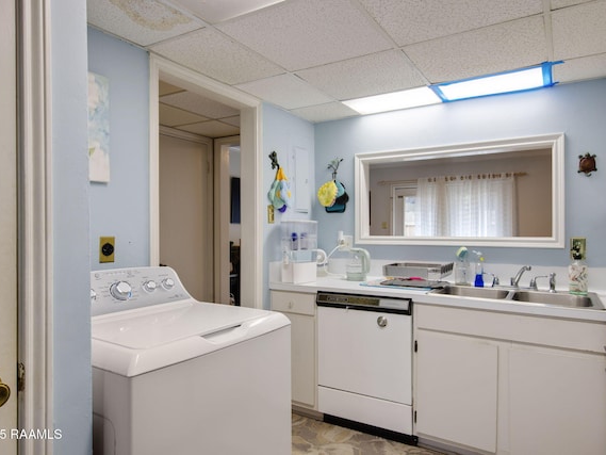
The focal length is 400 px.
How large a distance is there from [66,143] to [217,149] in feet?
10.5

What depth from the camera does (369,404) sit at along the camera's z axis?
248 centimetres

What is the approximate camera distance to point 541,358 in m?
2.00

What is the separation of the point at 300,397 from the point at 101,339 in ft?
5.86

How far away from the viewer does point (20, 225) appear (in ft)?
2.79

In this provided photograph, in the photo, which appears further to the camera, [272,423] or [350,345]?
[350,345]

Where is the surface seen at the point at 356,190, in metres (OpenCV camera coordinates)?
(0.43, -0.30, 3.21)

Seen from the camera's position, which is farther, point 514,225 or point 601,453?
point 514,225

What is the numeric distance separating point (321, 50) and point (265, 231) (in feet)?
4.30

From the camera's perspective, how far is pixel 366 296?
251 cm

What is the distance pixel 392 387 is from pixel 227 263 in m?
2.15

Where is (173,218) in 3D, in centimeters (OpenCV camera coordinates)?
(-120, -8, 374)

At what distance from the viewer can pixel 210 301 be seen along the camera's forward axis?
13.3ft

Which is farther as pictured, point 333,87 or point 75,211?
point 333,87

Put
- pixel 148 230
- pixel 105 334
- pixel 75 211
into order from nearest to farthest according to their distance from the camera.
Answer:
pixel 75 211, pixel 105 334, pixel 148 230

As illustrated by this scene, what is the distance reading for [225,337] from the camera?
143 centimetres

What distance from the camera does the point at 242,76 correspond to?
2.40 metres

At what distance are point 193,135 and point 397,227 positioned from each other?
213 cm

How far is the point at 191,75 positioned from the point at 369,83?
106 centimetres

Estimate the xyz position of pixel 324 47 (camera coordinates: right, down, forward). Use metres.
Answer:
(0.11, -0.90, 2.00)

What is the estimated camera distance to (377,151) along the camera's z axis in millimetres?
3108

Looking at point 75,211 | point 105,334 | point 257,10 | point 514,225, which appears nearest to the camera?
point 75,211

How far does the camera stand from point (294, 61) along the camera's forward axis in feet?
7.15
